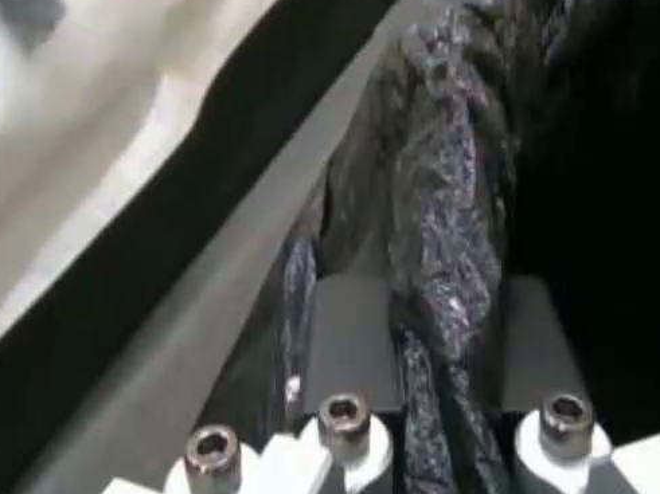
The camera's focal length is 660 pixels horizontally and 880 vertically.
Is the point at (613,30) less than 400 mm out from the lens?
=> yes
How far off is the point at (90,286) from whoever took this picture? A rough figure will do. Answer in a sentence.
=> The distance from the camera to the point at (90,286) comes out to 341 mm.
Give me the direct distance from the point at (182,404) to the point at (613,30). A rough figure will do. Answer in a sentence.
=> As the crow flies, the point at (182,404) to the point at (613,30) is 307 mm.
